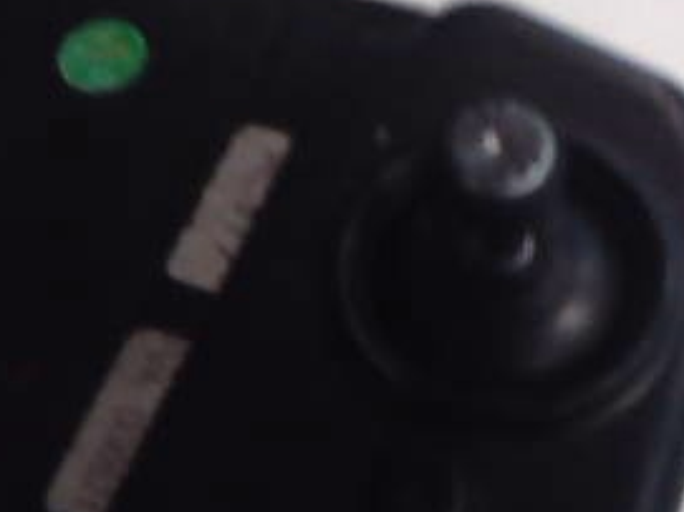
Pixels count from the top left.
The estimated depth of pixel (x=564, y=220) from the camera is 3.8 inches.
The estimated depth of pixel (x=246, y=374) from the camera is 4.1 inches.
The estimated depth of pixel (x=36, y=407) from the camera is 4.2 inches.
